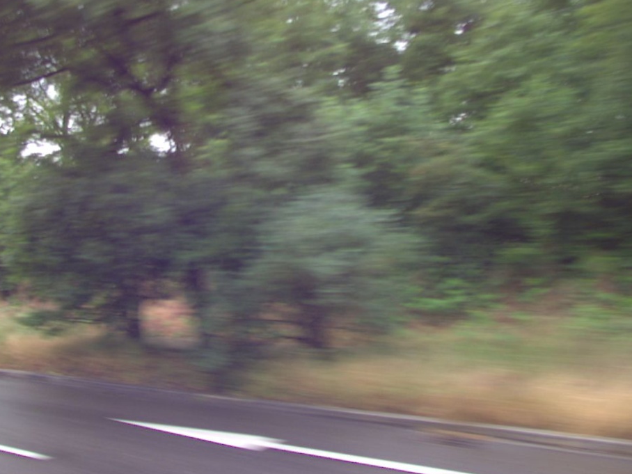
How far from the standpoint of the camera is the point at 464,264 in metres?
15.2

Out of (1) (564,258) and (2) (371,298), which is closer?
(2) (371,298)

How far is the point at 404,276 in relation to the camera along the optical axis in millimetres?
9233

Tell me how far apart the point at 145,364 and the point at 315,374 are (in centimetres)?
264

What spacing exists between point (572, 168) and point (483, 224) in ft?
7.03

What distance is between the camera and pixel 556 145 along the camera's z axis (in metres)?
15.4

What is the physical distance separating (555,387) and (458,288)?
8.25 m

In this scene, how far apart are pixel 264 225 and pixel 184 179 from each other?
237 cm

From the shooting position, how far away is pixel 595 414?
22.8ft

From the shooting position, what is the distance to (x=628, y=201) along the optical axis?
15995 mm

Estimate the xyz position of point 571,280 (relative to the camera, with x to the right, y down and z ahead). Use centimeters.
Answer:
(449, 79, 1379)

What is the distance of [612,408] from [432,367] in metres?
2.05

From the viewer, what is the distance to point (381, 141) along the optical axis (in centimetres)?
1550

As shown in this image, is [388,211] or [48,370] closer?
[388,211]

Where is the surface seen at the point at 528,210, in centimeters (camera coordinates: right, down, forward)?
(399, -47, 1465)

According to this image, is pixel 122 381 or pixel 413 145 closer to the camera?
pixel 122 381

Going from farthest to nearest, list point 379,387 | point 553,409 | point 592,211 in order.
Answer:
point 592,211
point 379,387
point 553,409

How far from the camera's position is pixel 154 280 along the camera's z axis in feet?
33.9

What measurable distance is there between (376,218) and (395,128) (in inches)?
328

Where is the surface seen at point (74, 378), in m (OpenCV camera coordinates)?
(-3.58, 2.05, 9.85)

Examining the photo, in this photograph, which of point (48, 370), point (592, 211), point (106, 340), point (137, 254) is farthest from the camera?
point (592, 211)

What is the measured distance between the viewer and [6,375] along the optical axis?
10.5 metres

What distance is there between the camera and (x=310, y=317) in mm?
9333
